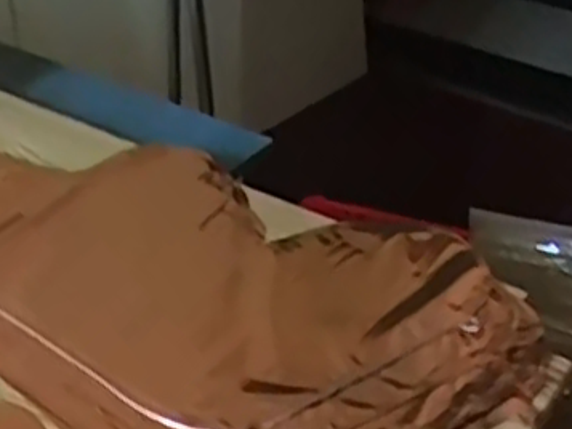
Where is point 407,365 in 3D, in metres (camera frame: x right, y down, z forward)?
(0.063, 0.078, 0.498)

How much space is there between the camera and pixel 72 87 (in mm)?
790

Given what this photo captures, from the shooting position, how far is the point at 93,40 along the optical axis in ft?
4.736

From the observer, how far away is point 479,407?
18.68 inches

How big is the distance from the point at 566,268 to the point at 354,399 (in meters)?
0.536

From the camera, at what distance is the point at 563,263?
0.955 m

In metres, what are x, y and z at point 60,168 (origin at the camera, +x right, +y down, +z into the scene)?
(-0.158, -0.032, 0.675)

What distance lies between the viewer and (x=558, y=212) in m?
2.316

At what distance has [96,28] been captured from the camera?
143.8 centimetres

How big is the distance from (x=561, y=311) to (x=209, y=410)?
1.599ft

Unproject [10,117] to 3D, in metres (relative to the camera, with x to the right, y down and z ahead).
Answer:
(-0.209, -0.074, 0.732)

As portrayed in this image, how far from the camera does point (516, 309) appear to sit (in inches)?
21.35

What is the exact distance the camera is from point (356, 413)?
18.52 inches

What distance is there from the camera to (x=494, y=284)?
556mm
